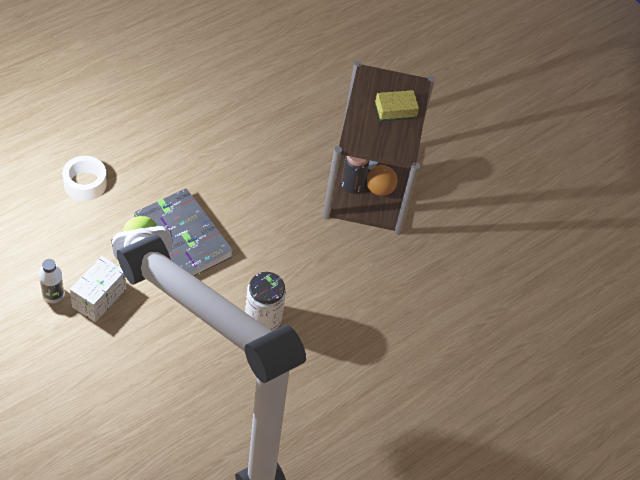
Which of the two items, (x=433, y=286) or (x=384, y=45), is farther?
(x=384, y=45)

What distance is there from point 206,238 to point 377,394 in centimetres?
56.1

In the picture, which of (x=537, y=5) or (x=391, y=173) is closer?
(x=391, y=173)

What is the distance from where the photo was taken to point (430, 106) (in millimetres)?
3287

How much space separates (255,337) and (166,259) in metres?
0.297

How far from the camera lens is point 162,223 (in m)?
2.943

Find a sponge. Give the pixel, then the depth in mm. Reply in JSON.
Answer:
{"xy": [396, 105], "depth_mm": 2869}

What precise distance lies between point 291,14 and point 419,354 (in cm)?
112.2

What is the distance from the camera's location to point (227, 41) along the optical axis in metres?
3.348

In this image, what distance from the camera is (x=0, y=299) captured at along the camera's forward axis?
281.4 cm

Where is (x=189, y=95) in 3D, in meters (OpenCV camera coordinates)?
(-0.345, -0.382, 3.224)

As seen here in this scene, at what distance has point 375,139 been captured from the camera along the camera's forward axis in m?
2.853

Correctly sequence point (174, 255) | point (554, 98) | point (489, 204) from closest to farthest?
point (174, 255) → point (489, 204) → point (554, 98)

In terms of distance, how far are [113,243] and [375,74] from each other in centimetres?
86.9

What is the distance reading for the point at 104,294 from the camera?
9.069 feet

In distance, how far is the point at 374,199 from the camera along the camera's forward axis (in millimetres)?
3068

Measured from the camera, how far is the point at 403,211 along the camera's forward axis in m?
2.953

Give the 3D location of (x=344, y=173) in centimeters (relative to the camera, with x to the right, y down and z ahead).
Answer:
(6.1, -16.5, 302.6)
